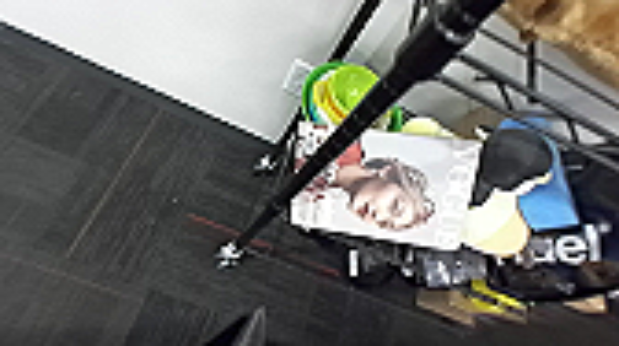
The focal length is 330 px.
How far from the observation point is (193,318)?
3.285 feet

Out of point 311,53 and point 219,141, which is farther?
point 219,141

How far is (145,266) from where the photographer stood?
100.5cm

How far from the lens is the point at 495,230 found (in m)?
0.55

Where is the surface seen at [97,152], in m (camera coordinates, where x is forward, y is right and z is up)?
(1.066, -0.673, 0.096)

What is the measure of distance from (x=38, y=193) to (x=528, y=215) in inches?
48.98

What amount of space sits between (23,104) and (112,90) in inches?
10.07

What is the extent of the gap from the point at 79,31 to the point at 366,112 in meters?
1.00

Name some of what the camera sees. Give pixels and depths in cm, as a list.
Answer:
- magazine [396,189]: 50.0 cm

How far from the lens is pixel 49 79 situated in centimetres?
109.0

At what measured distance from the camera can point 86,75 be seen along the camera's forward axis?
1.13 meters

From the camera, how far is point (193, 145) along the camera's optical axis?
1179mm

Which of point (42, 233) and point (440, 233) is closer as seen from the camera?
point (440, 233)

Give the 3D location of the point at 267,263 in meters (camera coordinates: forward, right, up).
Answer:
(1.133, -0.130, -0.278)

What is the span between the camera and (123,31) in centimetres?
85.8

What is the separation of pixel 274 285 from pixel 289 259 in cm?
10.2

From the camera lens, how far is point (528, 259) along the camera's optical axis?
0.60 m

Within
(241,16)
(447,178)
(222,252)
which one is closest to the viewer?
(447,178)
